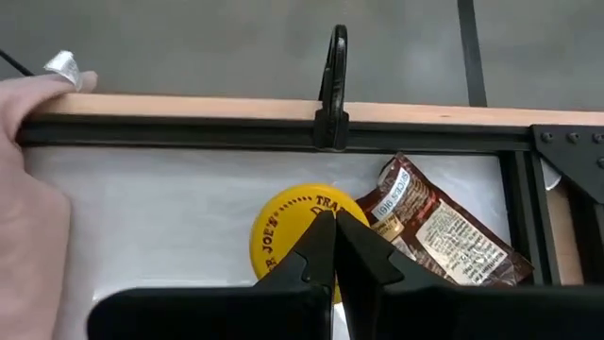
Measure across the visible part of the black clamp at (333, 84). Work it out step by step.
Real span ≈ 9.3 cm
Edges: (329, 149), (338, 25)
Span in the image = √((338 − 329)² + (149 − 25)²) = 124 px
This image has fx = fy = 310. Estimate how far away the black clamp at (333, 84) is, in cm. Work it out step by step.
Depth = focal length × real span ÷ span in the image = 310 × 9.3 ÷ 124 = 23.2 cm
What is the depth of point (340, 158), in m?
0.244
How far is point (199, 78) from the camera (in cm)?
114.1
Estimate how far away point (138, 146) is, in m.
0.236
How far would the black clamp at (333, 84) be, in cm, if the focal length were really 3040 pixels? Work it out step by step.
Depth = focal length × real span ÷ span in the image = 3040 × 9.3 ÷ 124 = 228.0 cm
